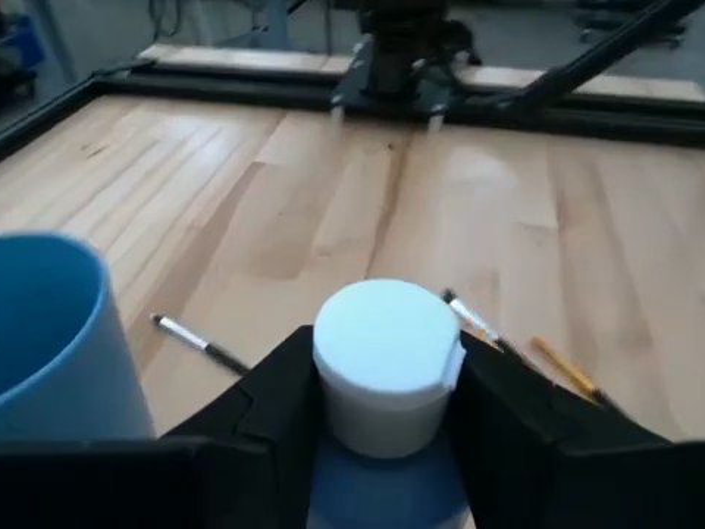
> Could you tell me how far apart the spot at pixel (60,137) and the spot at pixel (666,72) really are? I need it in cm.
about 329.3 cm
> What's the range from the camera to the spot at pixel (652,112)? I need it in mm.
about 510 mm
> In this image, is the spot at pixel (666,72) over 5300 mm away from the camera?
no
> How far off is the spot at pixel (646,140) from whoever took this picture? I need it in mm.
about 484 mm
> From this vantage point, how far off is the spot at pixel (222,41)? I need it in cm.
about 282.0 cm
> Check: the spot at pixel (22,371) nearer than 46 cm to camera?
yes
